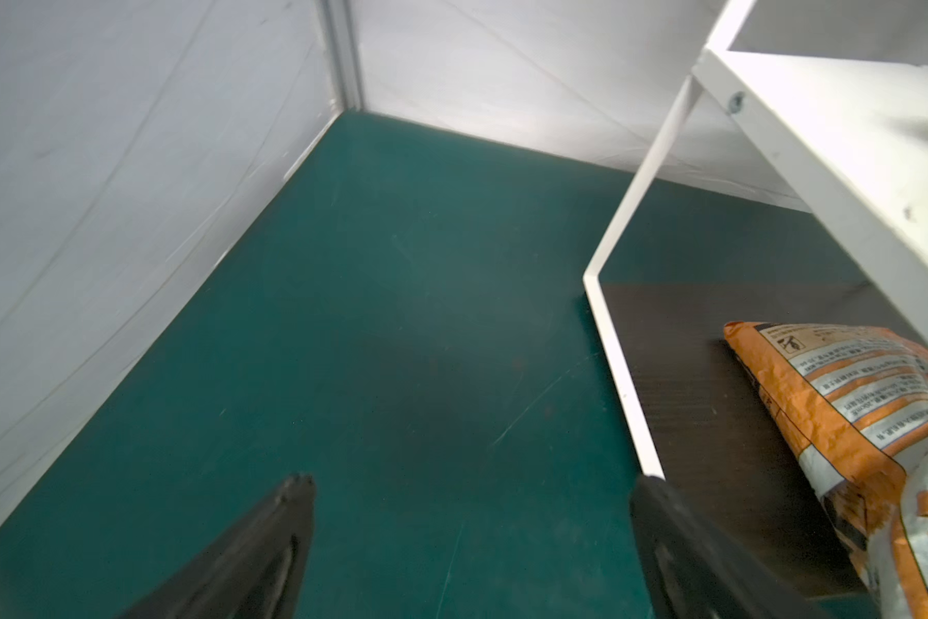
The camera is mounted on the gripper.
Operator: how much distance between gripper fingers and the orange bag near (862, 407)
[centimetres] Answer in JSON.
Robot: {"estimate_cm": 23}
